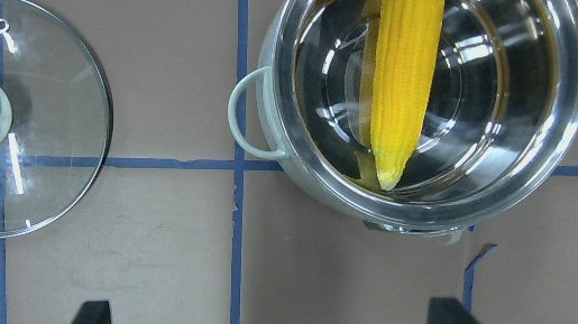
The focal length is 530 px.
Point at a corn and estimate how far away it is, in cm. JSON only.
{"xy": [412, 6], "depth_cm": 42.4}
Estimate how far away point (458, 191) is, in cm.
43.3
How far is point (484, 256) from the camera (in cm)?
53.5
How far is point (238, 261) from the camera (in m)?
0.533
